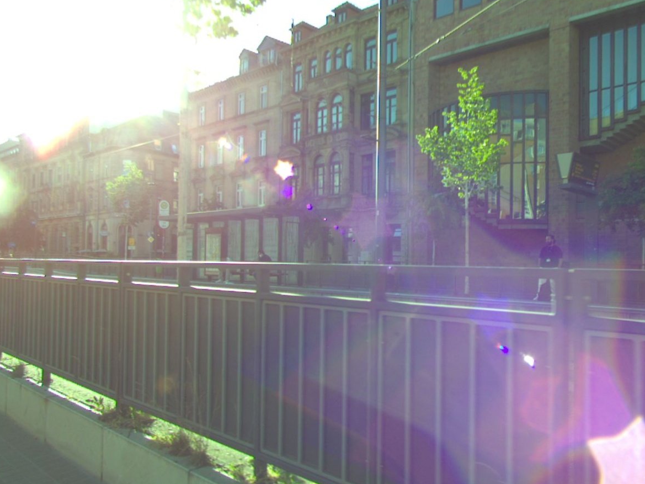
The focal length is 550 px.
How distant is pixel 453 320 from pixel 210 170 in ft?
132

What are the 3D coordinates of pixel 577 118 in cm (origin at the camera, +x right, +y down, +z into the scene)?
(1285, -601, 2685)

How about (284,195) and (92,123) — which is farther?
(92,123)

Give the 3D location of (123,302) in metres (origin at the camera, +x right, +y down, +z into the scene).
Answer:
(-5.46, 1.61, 15.63)

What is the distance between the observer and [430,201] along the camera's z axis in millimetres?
27263

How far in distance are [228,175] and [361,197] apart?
15.5 metres

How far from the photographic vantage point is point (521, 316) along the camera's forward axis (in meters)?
11.6

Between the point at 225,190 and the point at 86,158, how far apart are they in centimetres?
2977

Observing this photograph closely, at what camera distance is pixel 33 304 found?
4803mm

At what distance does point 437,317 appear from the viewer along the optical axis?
37.8 feet

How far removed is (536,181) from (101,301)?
20.6 m

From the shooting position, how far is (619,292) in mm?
12591

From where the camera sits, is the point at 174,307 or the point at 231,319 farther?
the point at 174,307

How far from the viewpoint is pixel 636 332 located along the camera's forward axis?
902 centimetres

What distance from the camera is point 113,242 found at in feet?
204

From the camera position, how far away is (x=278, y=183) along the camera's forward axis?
138 feet

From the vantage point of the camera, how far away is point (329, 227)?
37138mm

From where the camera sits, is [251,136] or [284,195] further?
[251,136]

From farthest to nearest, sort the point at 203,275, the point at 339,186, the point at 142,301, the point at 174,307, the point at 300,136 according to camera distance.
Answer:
the point at 300,136, the point at 339,186, the point at 203,275, the point at 142,301, the point at 174,307

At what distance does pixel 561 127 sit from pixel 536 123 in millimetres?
1261

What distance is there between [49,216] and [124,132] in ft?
65.1

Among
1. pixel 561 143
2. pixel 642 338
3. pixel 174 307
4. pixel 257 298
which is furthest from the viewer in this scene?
pixel 561 143

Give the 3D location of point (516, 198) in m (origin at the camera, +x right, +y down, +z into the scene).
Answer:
(10.65, -2.33, 29.47)
